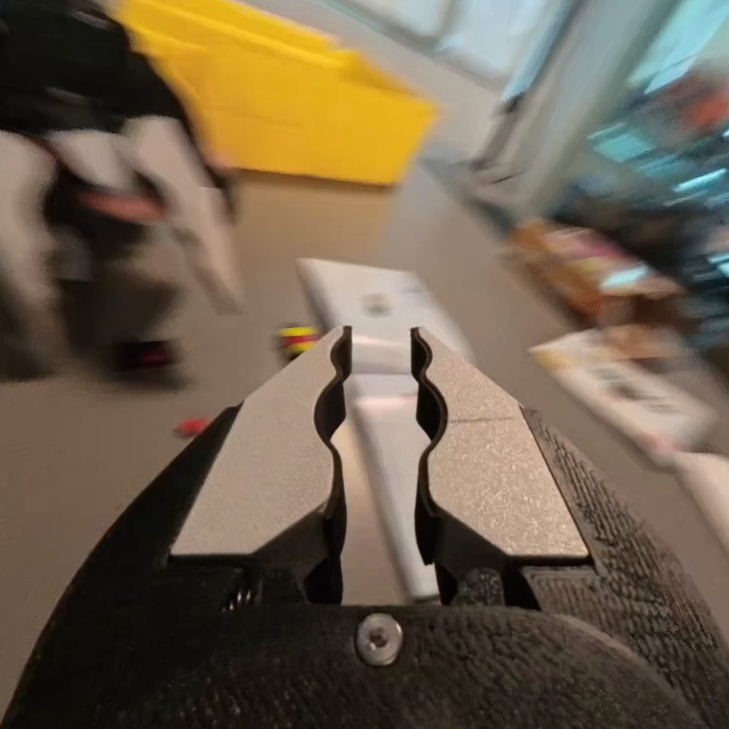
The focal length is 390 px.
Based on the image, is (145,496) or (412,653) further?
(145,496)

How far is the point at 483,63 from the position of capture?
288.1cm

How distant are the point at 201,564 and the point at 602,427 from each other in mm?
339

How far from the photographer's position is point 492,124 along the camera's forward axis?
10.304 ft

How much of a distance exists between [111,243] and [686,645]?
328 millimetres

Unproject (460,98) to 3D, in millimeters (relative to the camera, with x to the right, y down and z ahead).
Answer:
(732, -2001, 2953)

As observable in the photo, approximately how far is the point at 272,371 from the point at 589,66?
3.623 metres

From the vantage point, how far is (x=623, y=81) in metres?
2.828

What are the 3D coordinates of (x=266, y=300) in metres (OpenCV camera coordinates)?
(-0.070, -0.045, 0.286)

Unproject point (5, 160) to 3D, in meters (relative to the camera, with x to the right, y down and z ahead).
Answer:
(-0.160, -0.091, 0.185)

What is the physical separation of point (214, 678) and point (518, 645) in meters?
0.037

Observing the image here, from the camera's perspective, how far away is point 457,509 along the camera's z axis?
7.0 centimetres

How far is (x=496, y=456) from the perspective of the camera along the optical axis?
81 mm

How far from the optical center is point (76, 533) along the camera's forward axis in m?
0.156

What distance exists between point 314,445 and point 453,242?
1.481ft

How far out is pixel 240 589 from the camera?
6.3 centimetres

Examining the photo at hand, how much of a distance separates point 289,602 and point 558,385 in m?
0.337

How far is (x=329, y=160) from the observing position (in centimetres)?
46.0

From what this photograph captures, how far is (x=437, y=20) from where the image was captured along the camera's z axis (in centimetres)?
261.4
